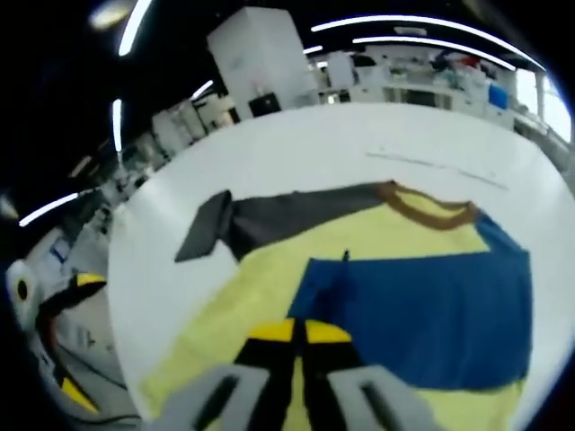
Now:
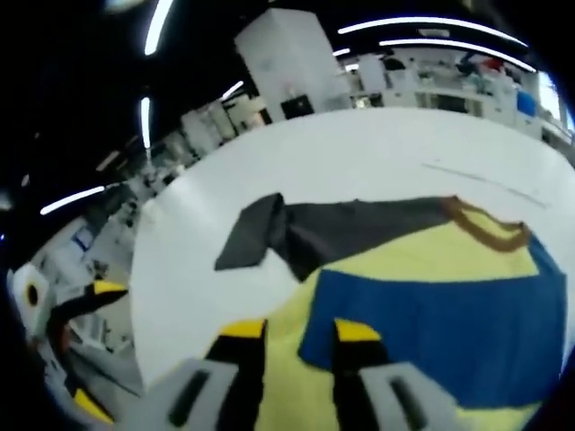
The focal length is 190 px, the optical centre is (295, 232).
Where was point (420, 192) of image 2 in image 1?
[359, 180]
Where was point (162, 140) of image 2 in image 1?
[133, 142]
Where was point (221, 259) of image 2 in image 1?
[181, 252]
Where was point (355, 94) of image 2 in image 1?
[324, 91]
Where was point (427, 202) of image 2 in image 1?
[362, 188]
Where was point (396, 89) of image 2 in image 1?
[363, 85]
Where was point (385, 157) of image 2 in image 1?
[333, 150]
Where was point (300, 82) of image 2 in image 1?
[268, 80]
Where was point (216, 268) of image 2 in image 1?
[176, 261]
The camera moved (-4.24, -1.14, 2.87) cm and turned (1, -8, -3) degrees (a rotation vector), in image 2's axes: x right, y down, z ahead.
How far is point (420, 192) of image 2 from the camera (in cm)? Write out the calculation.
Same point in image 1: (359, 180)
Lens distortion: too large to triangulate
Estimated depth ≈ 22.3 cm
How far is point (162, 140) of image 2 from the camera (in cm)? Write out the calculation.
Same point in image 1: (133, 142)
Lens distortion: too large to triangulate
Estimated depth ≈ 399.0 cm
